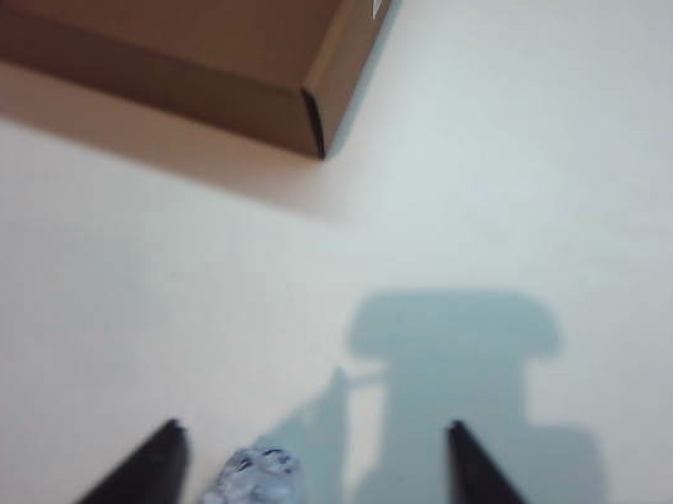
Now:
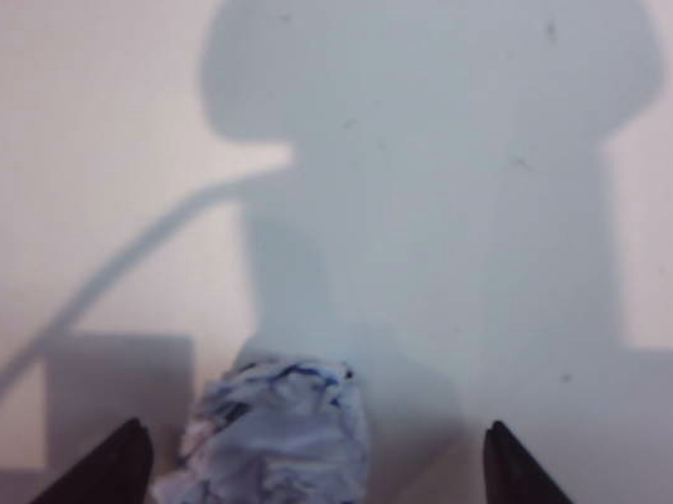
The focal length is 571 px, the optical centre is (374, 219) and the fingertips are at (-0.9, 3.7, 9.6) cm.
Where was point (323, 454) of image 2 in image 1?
[280, 490]
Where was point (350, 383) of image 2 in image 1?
[297, 462]
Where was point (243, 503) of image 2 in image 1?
out of view
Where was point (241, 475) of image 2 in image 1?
[243, 497]
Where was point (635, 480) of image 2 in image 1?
out of view
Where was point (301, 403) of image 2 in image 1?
[274, 466]
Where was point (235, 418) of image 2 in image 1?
[245, 467]
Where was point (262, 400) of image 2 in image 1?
[258, 461]
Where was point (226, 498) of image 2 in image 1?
out of view
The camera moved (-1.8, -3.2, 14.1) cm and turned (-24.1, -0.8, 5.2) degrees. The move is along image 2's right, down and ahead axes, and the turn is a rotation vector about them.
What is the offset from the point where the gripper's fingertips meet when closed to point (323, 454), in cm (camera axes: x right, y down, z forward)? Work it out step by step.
Same point in image 1: (280, 490)
Lens distortion: small
With the camera's turn undone = (280, 490) rotated by (24.1, 0.8, -5.2) degrees = (309, 238)
Parallax in y = 238 - 454 = -216 px
Pixels from centre = 238 - 219 = 19 px
Depth = (focal length × move down - pixels from centre × move ahead) / parallax = (571 × (-3.2) - 19 × 14.1) / (-216) = (-1827.2 - 267.9) / (-216) = -2095.1 / (-216) = 9.7 cm
Right of the camera = (x - centre x) × depth / focal length = (323 - 374) × 9.7 / 571 = -0.9 cm
Down from the camera = (y - centre y) × depth / focal length = (454 - 219) × 9.7 / 571 = 4.0 cm
From the fingertips = (right, down, depth) - fingertips = (-0.9, 4.0, 9.7) - (-0.9, 3.7, 9.6) = (0.0, 0.3, 0.1) cm
Is that point where the fingertips would close? yes
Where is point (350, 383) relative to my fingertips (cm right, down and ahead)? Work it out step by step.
Same point in image 1: (297, 462)
Lens distortion: small
With the camera's turn undone = (297, 462) rotated by (24.1, 0.8, -5.2) degrees = (321, 214)
Parallax in y = 214 - 383 = -169 px
Pixels from centre = 214 - 219 = -5 px
Depth = (focal length × move down - pixels from centre × move ahead) / parallax = (571 × (-3.2) - (-5) × 14.1) / (-169) = (-1827.2 - (-70.5)) / (-169) = -1756.7 / (-169) = 10.4 cm
Right of the camera = (x - centre x) × depth / focal length = (350 - 374) × 10.4 / 571 = -0.4 cm
Down from the camera = (y - centre y) × depth / focal length = (383 - 219) × 10.4 / 571 = 3.0 cm
From the fingertips = (right, down, depth) - fingertips = (-0.4, 3.0, 10.4) - (-0.9, 3.7, 9.6) = (0.5, -0.7, 0.8) cm
Is that point where the fingertips would close? maybe
